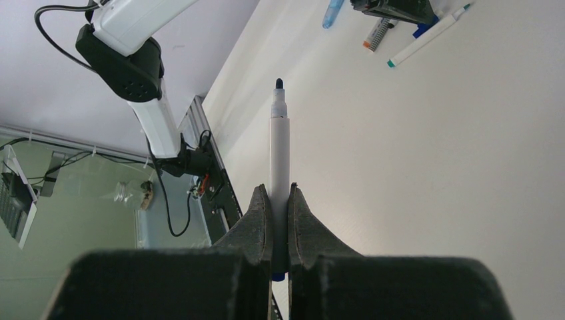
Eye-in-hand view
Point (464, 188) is 0 mm above the table.
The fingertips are 245 mm off the table.
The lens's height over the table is 343 mm.
